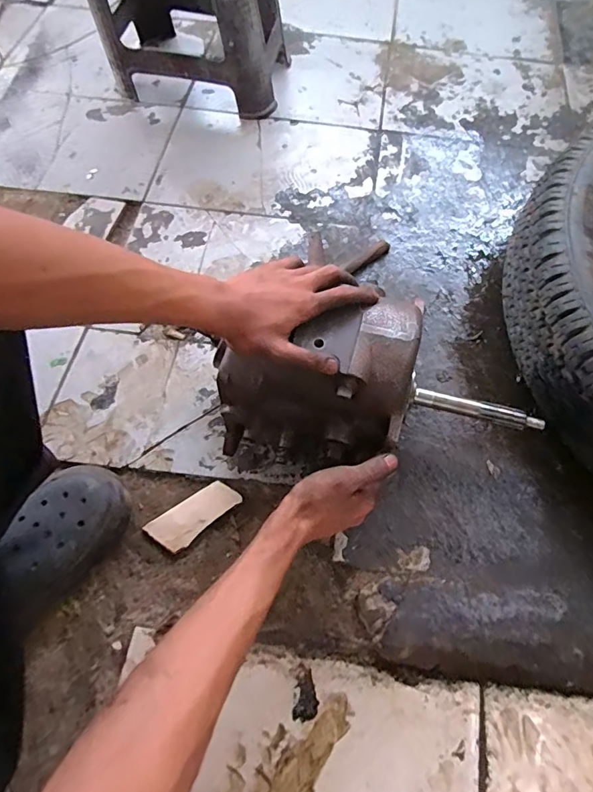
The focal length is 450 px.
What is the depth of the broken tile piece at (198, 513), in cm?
56.3
